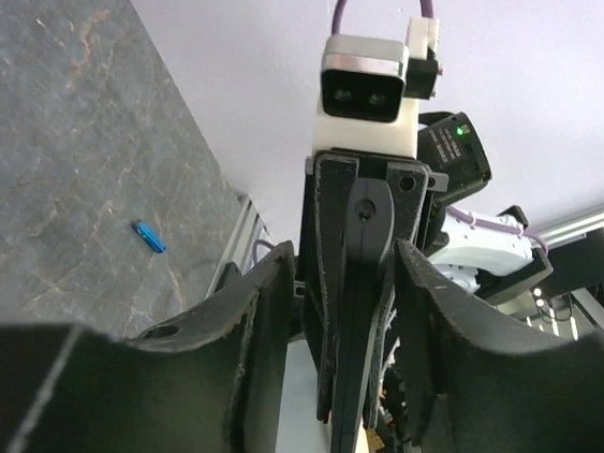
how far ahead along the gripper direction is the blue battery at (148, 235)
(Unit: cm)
16.3 cm
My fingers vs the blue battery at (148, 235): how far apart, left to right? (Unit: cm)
left by 20.0 cm
